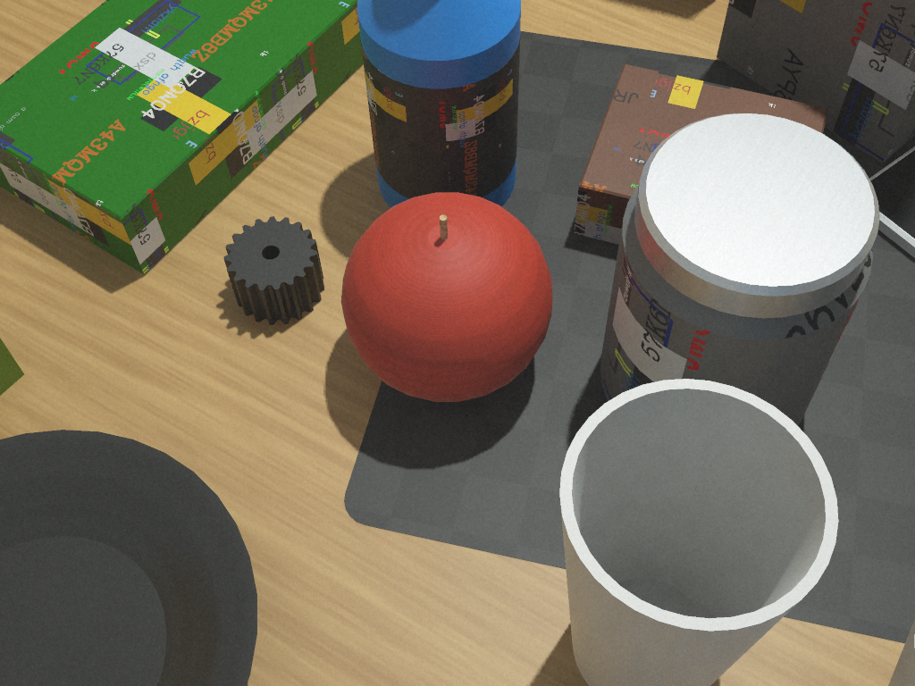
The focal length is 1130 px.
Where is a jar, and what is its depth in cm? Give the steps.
Position in the image: (740, 260)
Opposite edges: (618, 246), (865, 286)
Apparent size = sqrt((865 - 618)**2 + (286 - 246)**2) = 250 px
True size ~ 7.5 cm
Depth = focal length * true size / apparent size = 1130 * 7.5 / 250 = 33.9 cm
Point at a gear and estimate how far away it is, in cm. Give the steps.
Position in the image: (274, 270)
Opposite edges: (264, 222), (285, 323)
Apparent size = sqrt((285 - 264)**2 + (323 - 222)**2) = 103 px
True size ~ 4.0 cm
Depth = focal length * true size / apparent size = 1130 * 4.0 / 103 = 43.9 cm
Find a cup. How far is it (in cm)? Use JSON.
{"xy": [688, 531], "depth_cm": 34.7}
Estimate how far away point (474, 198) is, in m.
0.393
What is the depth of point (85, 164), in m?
0.442
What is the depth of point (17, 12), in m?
0.546
